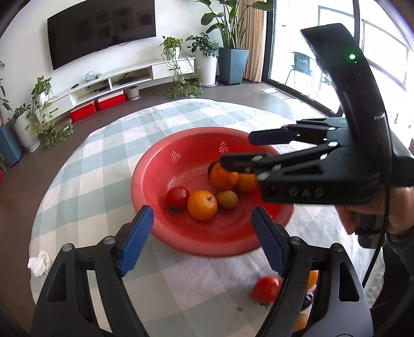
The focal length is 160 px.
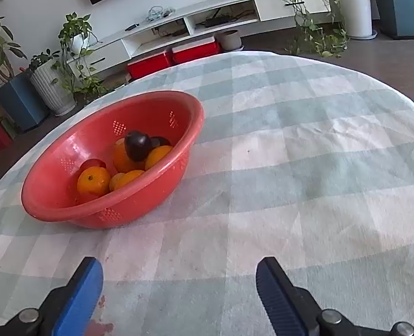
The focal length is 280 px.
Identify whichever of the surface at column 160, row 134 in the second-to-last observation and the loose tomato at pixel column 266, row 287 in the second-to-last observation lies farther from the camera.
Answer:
The surface at column 160, row 134 in the second-to-last observation
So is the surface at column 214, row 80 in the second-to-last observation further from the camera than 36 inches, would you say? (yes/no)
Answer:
Yes
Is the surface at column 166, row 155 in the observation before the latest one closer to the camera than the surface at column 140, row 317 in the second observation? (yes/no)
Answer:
No
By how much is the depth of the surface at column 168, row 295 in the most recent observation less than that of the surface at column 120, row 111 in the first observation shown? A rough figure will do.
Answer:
54 inches
